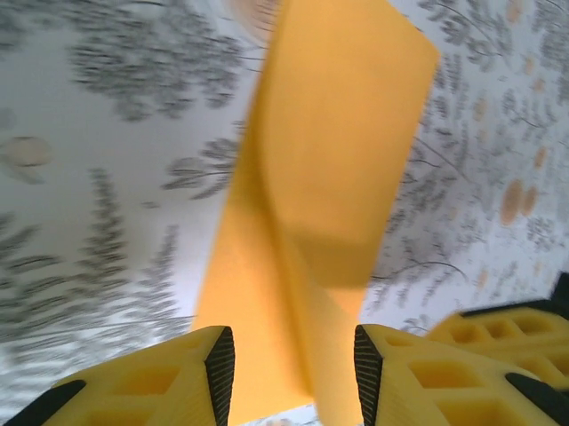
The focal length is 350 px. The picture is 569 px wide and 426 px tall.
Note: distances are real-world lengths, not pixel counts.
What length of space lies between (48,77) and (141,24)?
28 mm

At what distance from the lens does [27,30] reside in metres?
0.08

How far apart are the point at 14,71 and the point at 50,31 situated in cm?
1.3

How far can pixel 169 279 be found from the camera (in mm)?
116

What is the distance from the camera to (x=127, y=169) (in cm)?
10.0

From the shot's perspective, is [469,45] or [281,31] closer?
[281,31]

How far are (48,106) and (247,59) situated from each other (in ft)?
0.20

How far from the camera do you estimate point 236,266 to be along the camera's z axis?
132mm

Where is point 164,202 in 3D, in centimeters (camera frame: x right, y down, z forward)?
(-3.9, -0.3, 10.9)

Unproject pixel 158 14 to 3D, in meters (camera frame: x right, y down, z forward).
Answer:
(-0.036, -0.056, 0.096)

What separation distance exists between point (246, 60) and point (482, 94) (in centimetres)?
16.8

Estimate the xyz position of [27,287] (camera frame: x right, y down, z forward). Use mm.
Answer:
(-70, 20, 92)

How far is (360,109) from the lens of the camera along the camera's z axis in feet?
0.50

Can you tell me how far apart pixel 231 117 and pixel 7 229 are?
7.0cm

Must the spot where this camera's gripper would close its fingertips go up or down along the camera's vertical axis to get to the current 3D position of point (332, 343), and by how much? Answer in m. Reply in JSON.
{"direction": "down", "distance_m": 0.033}

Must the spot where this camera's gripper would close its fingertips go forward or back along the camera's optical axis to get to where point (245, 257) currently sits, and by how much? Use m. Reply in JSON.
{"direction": "forward", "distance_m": 0.039}

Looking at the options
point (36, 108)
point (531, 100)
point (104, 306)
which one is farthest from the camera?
point (531, 100)

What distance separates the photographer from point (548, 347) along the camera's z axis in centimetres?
11.7

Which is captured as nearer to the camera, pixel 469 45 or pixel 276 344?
pixel 276 344

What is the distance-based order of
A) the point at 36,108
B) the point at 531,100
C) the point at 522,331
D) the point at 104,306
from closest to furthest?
the point at 36,108, the point at 104,306, the point at 522,331, the point at 531,100

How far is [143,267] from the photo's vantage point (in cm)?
11.0

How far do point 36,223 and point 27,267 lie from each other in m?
0.01

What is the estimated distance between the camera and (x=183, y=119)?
0.11 metres

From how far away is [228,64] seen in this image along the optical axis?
0.11 meters

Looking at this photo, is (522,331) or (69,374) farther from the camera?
(522,331)

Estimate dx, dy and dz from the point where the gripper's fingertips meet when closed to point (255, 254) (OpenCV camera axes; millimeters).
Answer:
(-14, -18, 42)

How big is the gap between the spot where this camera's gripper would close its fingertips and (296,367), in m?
0.08
